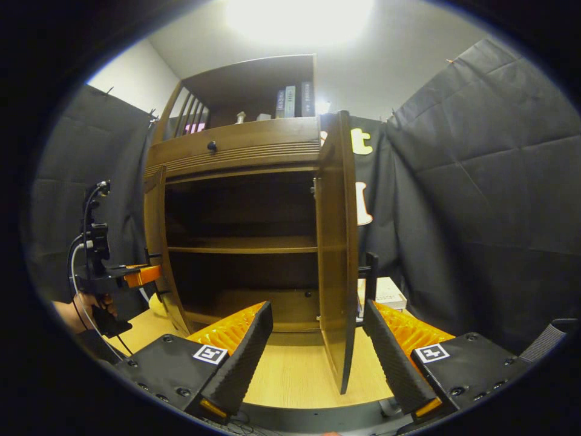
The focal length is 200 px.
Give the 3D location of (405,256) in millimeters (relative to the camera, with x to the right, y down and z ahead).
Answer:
(656, 253, 959)

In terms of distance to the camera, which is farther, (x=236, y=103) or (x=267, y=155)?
(x=236, y=103)

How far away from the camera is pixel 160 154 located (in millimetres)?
508

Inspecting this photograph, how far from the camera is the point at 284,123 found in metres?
0.469

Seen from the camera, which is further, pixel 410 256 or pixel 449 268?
pixel 410 256

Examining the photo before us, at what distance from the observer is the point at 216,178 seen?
19.51 inches

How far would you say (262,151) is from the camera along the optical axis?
47.0cm

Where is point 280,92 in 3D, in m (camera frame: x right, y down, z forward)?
(-0.062, -0.565, 0.623)

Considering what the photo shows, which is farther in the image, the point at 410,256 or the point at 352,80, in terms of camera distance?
the point at 352,80

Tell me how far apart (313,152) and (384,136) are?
1.104 metres

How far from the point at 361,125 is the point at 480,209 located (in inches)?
44.13

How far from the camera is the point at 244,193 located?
2.617ft

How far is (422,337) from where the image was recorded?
69 mm

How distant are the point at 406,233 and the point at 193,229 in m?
1.101

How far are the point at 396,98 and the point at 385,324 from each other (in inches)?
75.32

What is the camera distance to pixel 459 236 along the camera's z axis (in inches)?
22.52

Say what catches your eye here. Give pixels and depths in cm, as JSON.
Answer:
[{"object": "small dark knob", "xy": [212, 146], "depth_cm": 46.9}, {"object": "pale wood worktop", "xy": [293, 369], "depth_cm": 38.8}, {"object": "pale box", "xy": [383, 293], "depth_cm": 61.8}]

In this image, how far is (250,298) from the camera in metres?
0.704
